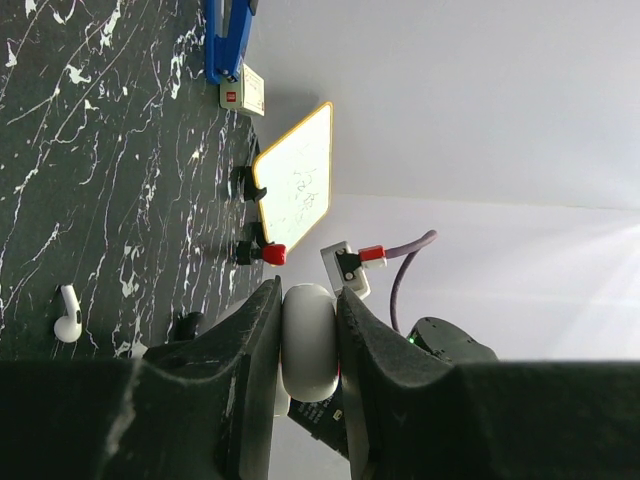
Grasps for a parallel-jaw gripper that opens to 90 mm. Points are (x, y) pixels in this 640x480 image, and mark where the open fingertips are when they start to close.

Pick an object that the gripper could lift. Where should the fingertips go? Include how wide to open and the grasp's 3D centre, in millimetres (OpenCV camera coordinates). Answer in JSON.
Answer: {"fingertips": [[29, 308], [91, 324]], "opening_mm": 56, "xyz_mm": [-145, 44, 227]}

